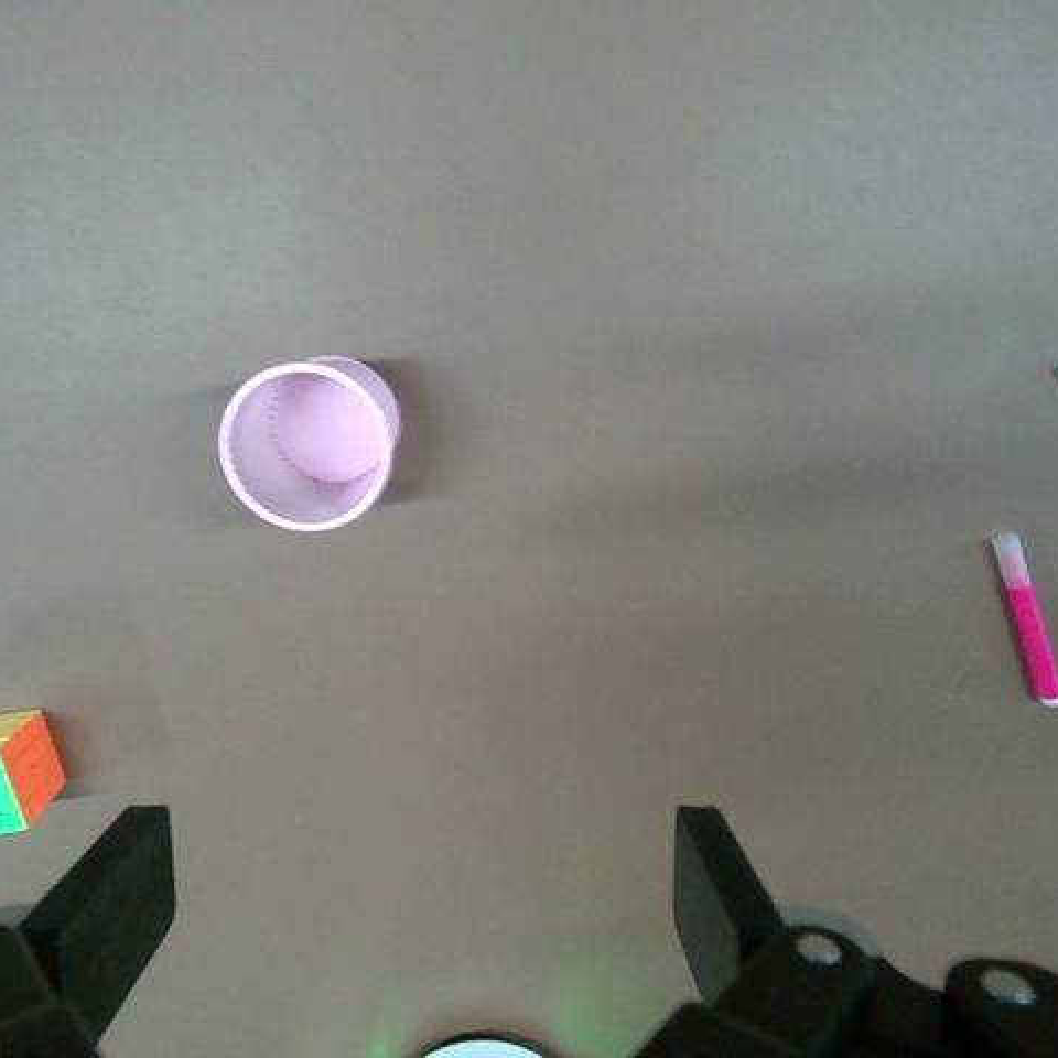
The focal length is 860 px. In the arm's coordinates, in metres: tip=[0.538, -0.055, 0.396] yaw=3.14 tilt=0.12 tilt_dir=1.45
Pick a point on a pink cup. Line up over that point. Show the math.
Pink cup: at (307, 439)
Spot straight below the gripper: (470, 506)
Error right in the picture ≈ -0.101 m
Error up in the picture ≈ 0.047 m
Picture right, in the arm's axes = (cos(yaw), sin(yaw)) = (cos(3.14), sin(3.14)) = (-1.000, 0.002)
Picture up, in the arm's axes = (-sin(yaw), cos(yaw)) = (-0.002, -1.000)
Move = error right · picture right + error up · picture up = -0.101 · (-1.000, 0.002) + 0.047 · (-0.002, -1.000) = (0.101, -0.047) m
Target = tip + move = (0.538, -0.055) + (0.101, -0.047) = (0.639, -0.102) m
Distance to move = √(0.101² + (-0.047)²) = 0.111 m
Lined up before the move (within 0.02 m)? 0.111 ≥ 0.02, so no
